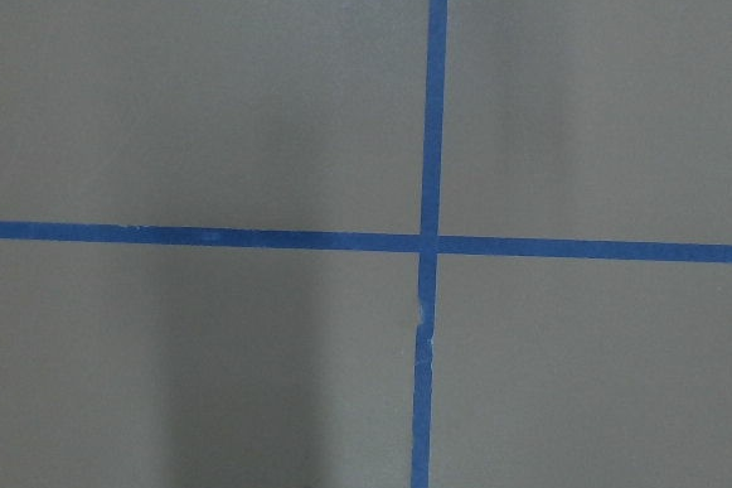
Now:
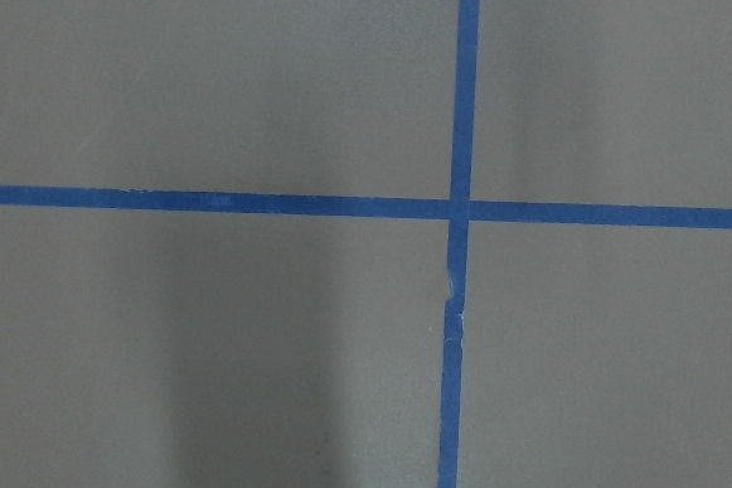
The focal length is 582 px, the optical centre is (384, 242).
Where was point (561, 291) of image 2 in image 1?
[521, 318]
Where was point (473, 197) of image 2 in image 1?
[440, 232]
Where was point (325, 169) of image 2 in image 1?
[307, 207]
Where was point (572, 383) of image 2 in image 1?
[533, 403]
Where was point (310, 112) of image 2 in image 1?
[293, 156]
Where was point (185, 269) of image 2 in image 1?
[177, 298]
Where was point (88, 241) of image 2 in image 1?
[88, 272]
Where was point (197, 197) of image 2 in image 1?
[189, 232]
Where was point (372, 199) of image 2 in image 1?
[349, 234]
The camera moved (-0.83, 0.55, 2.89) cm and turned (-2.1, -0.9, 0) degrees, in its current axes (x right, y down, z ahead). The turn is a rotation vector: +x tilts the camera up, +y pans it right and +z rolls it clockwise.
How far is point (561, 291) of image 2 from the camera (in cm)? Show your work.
Match in image 1: (521, 318)
Lens distortion: small
With the camera's turn undone = (521, 318) rotated by (2.1, 0.9, 0) degrees = (530, 297)
Parallax in x = 530 - 561 = -31 px
Pixels from centre = 530 - 384 = 146 px
Depth = (focal length × move right - pixels from centre × move ahead) / parallax = (582 × (-0.83) - 146 × 2.89) / (-31) = (-483.06 - 421.94) / (-31) = -905 / (-31) = 29.2 cm
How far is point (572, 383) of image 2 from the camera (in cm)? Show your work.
Match in image 1: (533, 403)
Lens distortion: small
With the camera's turn undone = (533, 403) rotated by (2.1, 0.9, 0) degrees = (541, 381)
Parallax in x = 541 - 572 = -31 px
Pixels from centre = 541 - 384 = 157 px
Depth = (focal length × move right - pixels from centre × move ahead) / parallax = (582 × (-0.83) - 157 × 2.89) / (-31) = (-483.06 - 453.73) / (-31) = -936.79 / (-31) = 30.2 cm
